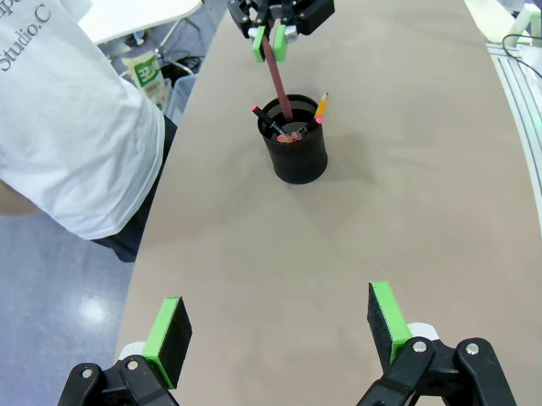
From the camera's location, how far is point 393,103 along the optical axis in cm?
51.0

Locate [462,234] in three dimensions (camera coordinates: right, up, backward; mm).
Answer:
(256, -41, -393)

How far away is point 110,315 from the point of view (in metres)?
1.499

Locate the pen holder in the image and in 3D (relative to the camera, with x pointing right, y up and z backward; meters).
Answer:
(296, 152), at (0.032, 0.064, -0.418)

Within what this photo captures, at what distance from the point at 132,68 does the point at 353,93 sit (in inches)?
60.73

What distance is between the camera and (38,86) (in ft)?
1.370

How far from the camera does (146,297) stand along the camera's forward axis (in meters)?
0.454

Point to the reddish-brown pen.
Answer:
[278,79]

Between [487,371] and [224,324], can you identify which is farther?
[224,324]

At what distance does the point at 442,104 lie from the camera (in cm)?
48.8

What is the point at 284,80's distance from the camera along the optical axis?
0.584 m

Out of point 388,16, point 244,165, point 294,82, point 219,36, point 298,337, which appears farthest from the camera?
point 219,36

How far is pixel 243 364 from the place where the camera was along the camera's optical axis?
38.5 cm

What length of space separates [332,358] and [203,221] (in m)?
0.267

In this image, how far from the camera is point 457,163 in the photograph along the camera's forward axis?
17.24 inches

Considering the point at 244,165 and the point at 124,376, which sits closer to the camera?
the point at 124,376

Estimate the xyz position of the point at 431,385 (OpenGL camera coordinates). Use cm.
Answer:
(5.4, -6.1, -9.1)

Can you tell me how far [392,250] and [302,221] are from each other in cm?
12.8

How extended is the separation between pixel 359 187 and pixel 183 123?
340 millimetres
